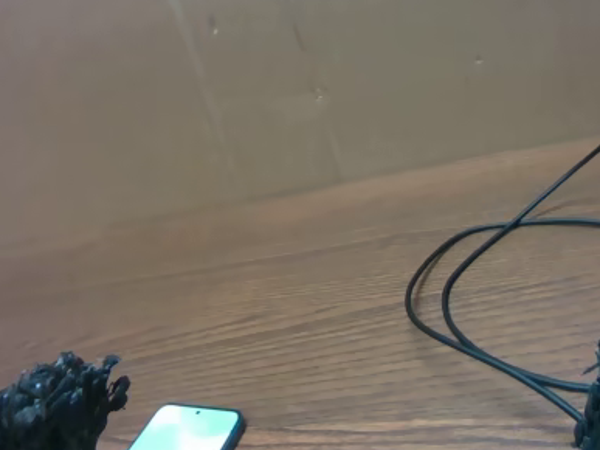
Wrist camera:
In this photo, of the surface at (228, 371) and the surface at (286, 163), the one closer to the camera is the surface at (228, 371).
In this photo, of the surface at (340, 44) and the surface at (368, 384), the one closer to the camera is the surface at (368, 384).
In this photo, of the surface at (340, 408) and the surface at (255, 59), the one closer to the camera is the surface at (340, 408).
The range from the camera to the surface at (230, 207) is 0.70 meters.
